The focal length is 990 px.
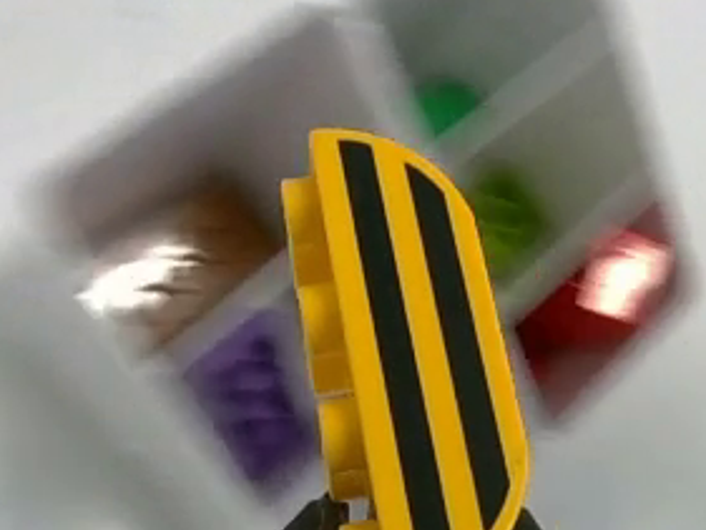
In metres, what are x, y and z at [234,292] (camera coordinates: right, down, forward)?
(-0.040, 0.010, 0.349)

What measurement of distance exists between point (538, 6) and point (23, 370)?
20.9cm

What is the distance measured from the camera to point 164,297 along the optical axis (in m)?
0.339

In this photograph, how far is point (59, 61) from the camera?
37.4cm

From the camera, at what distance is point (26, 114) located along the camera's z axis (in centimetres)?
36.5

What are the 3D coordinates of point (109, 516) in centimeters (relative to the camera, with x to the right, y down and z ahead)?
(-8.2, 8.5, 33.4)

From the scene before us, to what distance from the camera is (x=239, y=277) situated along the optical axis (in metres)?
0.351

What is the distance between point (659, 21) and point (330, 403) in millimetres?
424

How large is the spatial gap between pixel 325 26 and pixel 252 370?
4.74 inches

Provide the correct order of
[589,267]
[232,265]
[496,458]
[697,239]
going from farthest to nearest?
[697,239] > [232,265] > [589,267] > [496,458]

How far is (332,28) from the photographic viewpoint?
263 millimetres

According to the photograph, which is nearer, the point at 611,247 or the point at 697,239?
the point at 611,247

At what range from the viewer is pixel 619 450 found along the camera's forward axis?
1.361 feet

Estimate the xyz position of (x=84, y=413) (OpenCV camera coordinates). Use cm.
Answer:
(-9.0, 5.1, 34.0)

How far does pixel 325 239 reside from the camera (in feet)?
0.424

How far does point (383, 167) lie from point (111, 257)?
224 mm

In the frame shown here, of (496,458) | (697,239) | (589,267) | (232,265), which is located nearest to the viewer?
(496,458)

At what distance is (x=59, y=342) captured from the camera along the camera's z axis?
34.4 cm

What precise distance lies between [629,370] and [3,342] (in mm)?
255

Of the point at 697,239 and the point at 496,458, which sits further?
the point at 697,239

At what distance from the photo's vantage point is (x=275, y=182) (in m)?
0.322
